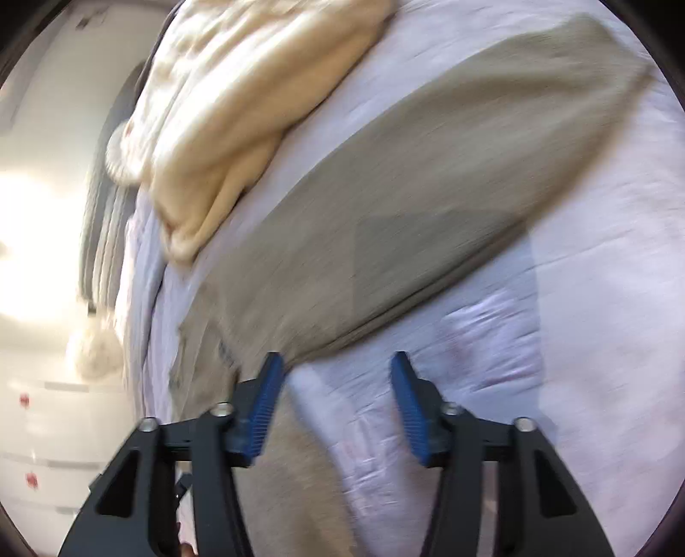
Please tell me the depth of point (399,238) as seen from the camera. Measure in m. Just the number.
0.142
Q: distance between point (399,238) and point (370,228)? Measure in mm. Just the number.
21
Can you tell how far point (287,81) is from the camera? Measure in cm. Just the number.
15.4
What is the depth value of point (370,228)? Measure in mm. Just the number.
156
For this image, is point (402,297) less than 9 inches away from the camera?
Yes.
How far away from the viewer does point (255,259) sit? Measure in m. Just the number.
0.241
